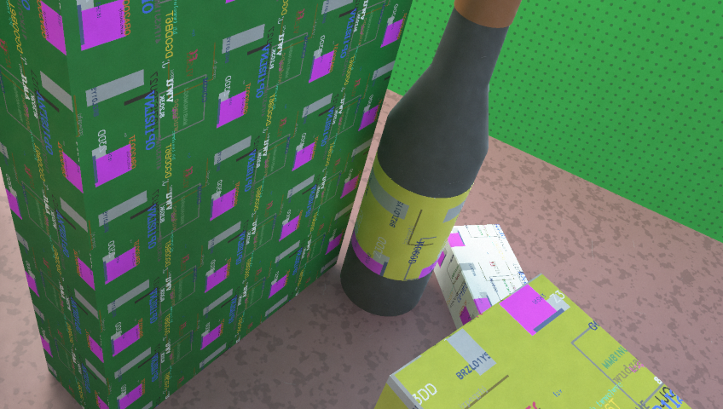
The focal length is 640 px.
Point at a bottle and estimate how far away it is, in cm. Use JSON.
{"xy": [426, 164], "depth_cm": 34.4}
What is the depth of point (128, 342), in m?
0.295
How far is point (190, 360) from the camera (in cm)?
36.0
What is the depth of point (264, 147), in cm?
29.0
